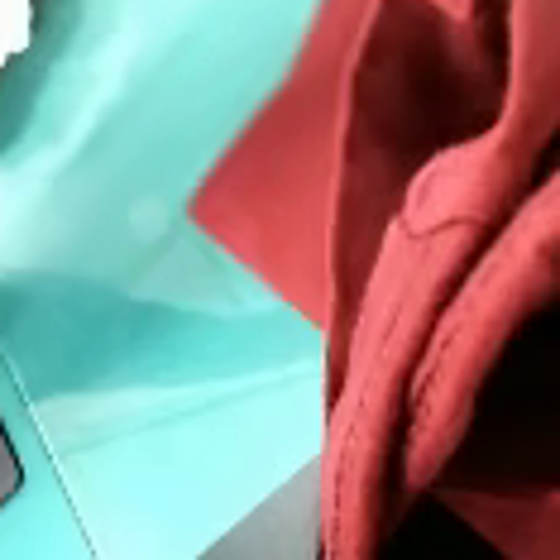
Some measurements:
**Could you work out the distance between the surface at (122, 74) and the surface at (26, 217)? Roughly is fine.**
Approximately 10 centimeters.

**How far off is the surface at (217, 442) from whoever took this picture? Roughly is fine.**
Approximately 51 centimeters.

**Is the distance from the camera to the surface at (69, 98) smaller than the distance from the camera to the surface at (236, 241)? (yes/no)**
No.

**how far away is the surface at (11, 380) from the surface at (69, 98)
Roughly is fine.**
Approximately 16 centimeters.

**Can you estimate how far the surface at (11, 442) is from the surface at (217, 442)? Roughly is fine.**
Approximately 14 centimeters.

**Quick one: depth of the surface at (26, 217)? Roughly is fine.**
Approximately 60 centimeters.

